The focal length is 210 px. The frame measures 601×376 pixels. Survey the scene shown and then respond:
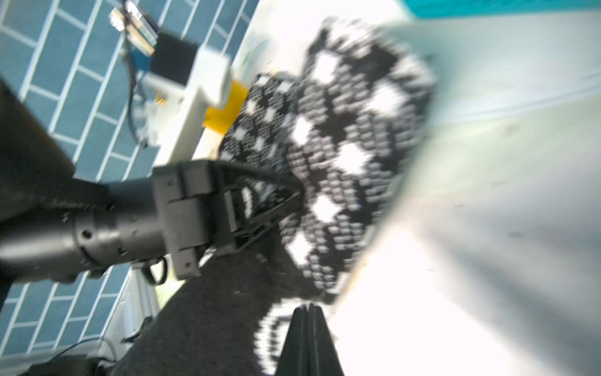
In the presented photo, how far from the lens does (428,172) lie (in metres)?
0.16

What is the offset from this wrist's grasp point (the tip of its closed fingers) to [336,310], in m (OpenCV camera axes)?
(0.029, 0.043, 0.083)

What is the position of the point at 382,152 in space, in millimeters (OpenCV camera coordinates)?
(55, -24, 142)

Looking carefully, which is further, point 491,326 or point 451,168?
point 451,168

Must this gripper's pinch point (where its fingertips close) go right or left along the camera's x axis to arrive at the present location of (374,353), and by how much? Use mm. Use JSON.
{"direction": "right", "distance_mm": 53}

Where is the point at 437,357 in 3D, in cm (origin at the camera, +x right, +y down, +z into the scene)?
(8.5, 9.5, 13.0)

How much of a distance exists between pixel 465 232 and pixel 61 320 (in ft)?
2.71

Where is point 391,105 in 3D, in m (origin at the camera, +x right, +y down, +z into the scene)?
(0.059, -0.053, 0.138)

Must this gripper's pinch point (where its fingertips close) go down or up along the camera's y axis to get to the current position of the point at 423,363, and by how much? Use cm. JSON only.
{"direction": "down", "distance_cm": 5.1}

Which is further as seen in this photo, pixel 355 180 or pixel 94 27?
pixel 94 27

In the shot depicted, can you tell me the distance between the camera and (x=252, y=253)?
0.17m

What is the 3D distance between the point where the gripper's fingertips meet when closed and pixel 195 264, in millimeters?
69

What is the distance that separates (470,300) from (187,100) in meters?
0.22

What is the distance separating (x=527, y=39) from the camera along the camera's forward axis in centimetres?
14.0

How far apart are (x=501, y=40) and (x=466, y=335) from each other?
0.611ft

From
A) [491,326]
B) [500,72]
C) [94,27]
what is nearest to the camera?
[491,326]

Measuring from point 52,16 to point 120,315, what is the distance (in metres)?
0.57

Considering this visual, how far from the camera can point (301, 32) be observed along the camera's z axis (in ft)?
1.06

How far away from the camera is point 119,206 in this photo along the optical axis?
130mm

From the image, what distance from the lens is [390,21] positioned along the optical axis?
218 millimetres

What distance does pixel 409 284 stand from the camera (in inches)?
5.87

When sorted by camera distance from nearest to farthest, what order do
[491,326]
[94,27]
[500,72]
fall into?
[491,326], [500,72], [94,27]

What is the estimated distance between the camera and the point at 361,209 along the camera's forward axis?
149mm

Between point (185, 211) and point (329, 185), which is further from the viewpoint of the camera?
point (329, 185)

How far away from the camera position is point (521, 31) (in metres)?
0.14

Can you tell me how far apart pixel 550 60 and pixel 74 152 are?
2.140 feet

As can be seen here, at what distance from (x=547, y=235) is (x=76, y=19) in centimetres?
62.2
